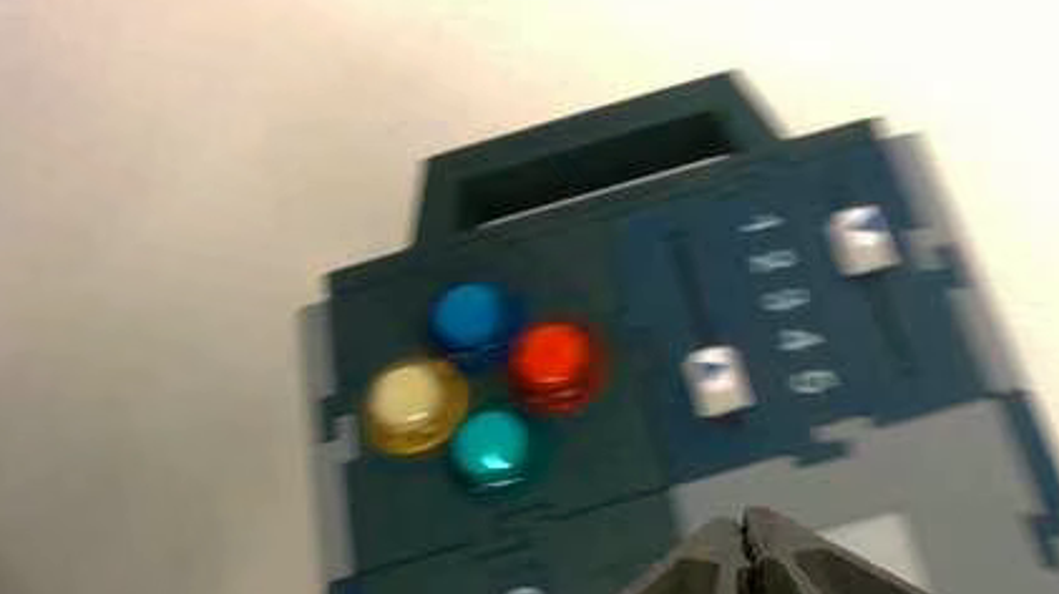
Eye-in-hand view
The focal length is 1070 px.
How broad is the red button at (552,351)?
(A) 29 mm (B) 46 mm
(A) 29 mm

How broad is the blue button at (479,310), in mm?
28 mm

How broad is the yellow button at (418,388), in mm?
31 mm

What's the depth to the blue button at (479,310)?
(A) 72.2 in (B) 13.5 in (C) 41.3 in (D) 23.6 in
(B) 13.5 in

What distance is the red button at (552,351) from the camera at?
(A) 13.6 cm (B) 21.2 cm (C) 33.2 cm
(C) 33.2 cm

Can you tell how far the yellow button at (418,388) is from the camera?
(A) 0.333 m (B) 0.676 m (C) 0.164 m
(A) 0.333 m

